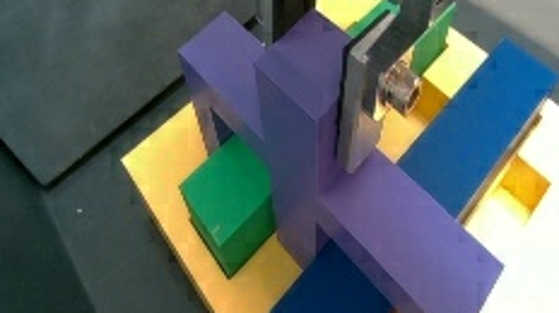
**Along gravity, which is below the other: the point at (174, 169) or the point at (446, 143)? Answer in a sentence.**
The one that's lower is the point at (174, 169).

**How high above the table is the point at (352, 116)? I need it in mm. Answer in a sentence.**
Measured up from the table, the point at (352, 116) is at 153 mm.

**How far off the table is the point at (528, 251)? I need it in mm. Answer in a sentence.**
Measured up from the table, the point at (528, 251) is at 52 mm.

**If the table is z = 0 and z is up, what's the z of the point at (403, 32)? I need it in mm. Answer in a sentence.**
The point at (403, 32) is 170 mm above the table.

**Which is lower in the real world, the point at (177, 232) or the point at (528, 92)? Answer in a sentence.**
The one that's lower is the point at (177, 232).

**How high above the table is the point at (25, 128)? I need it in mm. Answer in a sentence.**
Measured up from the table, the point at (25, 128) is at 32 mm.

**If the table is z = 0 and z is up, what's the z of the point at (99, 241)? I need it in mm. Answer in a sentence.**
Measured up from the table, the point at (99, 241) is at 0 mm.

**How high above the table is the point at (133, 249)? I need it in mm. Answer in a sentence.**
The point at (133, 249) is 0 mm above the table.

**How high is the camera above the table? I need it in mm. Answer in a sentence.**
The lens's height over the table is 240 mm.

